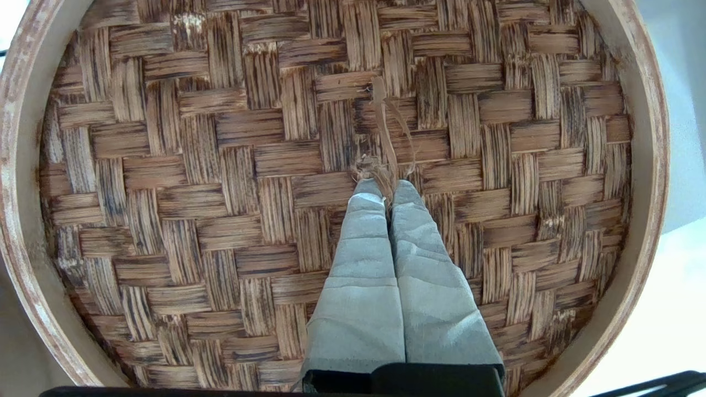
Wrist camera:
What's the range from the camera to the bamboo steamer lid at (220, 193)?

about 16.2 cm

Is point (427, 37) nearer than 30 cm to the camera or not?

yes

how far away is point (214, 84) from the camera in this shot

about 15.5 cm

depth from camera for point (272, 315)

about 17.2 cm

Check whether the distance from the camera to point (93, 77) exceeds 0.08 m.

yes

